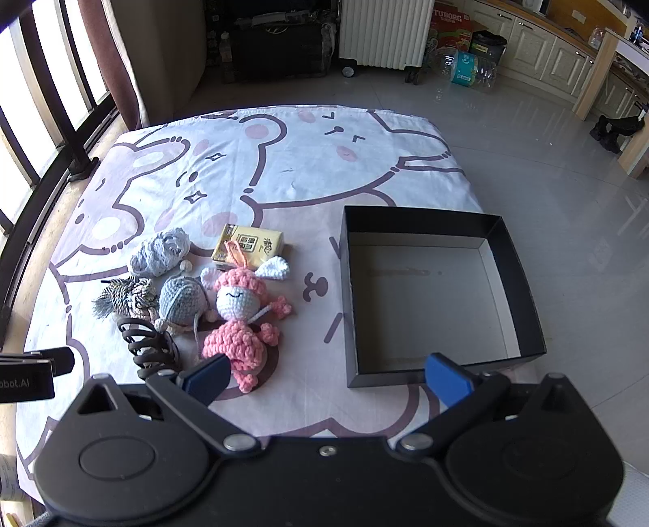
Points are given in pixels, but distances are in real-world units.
the spot at (526,330) to the spot at (528,68) dist: 80 inches
distance between the spot at (480,105) and the spot at (400,84): 14 inches
the spot at (480,105) z distance from camera: 40 inches
viewer distance to the spot at (400,84): 41 inches
estimated depth of the spot at (330,221): 15 inches
the spot at (195,310) camera distance: 11 inches
depth at the spot at (104,243): 14 inches
